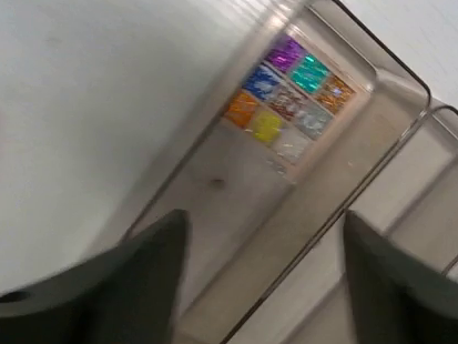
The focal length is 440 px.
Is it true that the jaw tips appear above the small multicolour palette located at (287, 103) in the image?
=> No
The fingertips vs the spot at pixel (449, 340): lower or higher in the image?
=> Higher
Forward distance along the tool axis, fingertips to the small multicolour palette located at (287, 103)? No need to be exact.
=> 104 mm
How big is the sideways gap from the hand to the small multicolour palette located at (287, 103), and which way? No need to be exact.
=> Right: 9 mm
